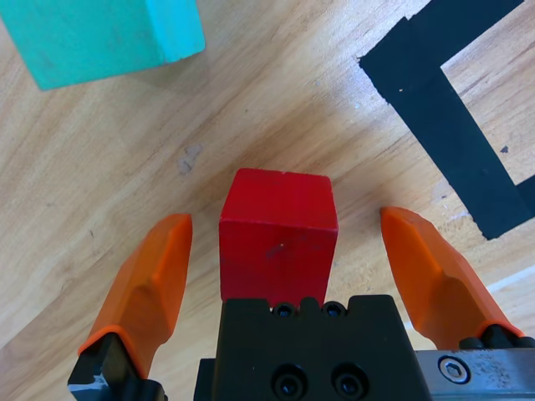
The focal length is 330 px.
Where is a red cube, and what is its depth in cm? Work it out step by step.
Pixel: (277, 230)
Edge pixels: (219, 233), (335, 243)
Apparent span = sqrt((335 - 219)^2 + (243 - 233)^2) = 116 px
Actual span ≈ 3.8 cm
Depth = focal length * actual span / apparent span = 330 * 3.8 / 116 = 10.8 cm
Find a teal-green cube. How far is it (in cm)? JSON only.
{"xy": [100, 32], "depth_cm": 8.1}
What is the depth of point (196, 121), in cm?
13.4
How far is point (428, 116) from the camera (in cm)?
12.4
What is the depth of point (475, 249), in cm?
15.3
